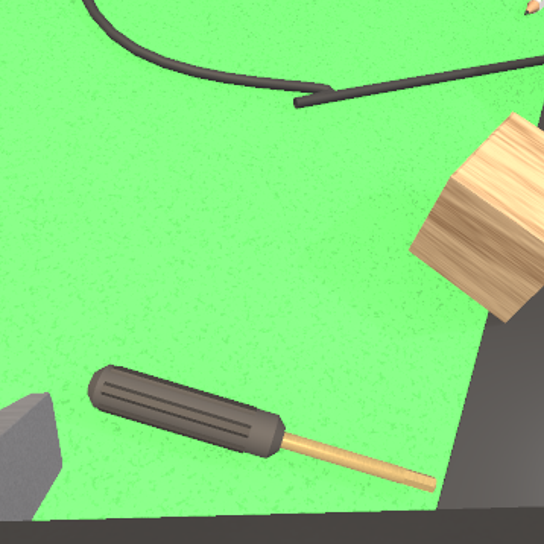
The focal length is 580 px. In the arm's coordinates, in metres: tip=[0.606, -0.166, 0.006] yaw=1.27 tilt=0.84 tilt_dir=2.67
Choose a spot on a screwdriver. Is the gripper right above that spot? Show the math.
Screwdriver: at (224, 423)
Spot straight below the gripper: (272, 491)
Offset right in the picture ≈ -0.015 m
Offset up in the picture ≈ 0.016 m
Picture right, in the arm's axes = (cos(yaw), sin(yaw)) = (cos(1.27), sin(1.27)) = (0.296, 0.955)
Picture up, in the arm's axes = (-sin(yaw), cos(yaw)) = (-0.955, 0.296)
Move = offset right × picture right + offset up × picture up = -0.015 × (0.296, 0.955) + 0.016 × (-0.955, 0.296) = (-0.020, -0.010) m
New position = tip + move = (0.606, -0.166) + (-0.020, -0.010) = (0.586, -0.176) m
Distance to move = √((-0.020)² + (-0.010)²) = 0.022 m
Lined up (within 0.02 m)? 0.022 ≥ 0.02, so no
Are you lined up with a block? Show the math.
Block: at (512, 216)
Spot straight below the gripper: (272, 491)
Offset right in the picture ≈ 0.071 m
Offset up in the picture ≈ 0.078 m
Picture right, in the arm's axes = (cos(yaw), sin(yaw)) = (cos(1.27), sin(1.27)) = (0.296, 0.955)
Picture up, in the arm's axes = (-sin(yaw), cos(yaw)) = (-0.955, 0.296)
Move = offset right × picture right + offset up × picture up = 0.071 × (0.296, 0.955) + 0.078 × (-0.955, 0.296) = (-0.053, 0.091) m
New position = tip + move = (0.606, -0.166) + (-0.053, 0.091) = (0.553, -0.075) m
Distance to move = √((-0.053)² + 0.091²) = 0.105 m
Lined up (within 0.02 m)? 0.105 ≥ 0.02, so no
